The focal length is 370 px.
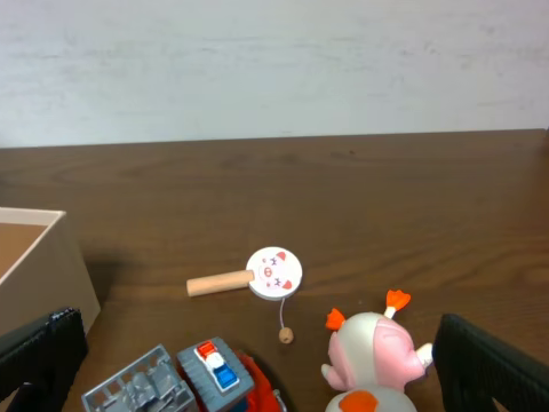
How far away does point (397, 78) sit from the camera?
58.7 centimetres

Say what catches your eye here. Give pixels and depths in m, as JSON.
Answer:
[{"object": "red toy car", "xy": [217, 378], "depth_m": 0.186}, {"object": "little round drum", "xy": [271, 272], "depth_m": 0.329}]

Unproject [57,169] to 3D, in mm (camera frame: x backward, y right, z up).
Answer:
(-519, -315, 52)

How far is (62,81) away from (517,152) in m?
0.69

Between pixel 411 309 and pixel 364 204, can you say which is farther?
pixel 364 204

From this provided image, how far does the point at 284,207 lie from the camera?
17.53 inches

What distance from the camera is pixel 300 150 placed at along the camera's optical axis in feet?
1.90

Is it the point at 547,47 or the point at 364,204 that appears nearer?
the point at 364,204

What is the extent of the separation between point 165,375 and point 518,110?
699 mm

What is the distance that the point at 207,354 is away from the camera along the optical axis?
0.648 ft

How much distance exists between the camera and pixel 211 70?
0.55 metres

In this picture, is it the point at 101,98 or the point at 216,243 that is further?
the point at 101,98

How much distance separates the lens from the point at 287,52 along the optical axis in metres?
0.55

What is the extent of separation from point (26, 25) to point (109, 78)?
12.1 centimetres

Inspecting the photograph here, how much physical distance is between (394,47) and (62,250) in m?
0.52

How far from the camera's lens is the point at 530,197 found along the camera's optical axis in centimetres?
47.3

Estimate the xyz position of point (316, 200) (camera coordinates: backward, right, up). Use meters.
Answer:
(-0.459, 0.050, 0.006)

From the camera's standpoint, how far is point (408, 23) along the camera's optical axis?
21.38 inches
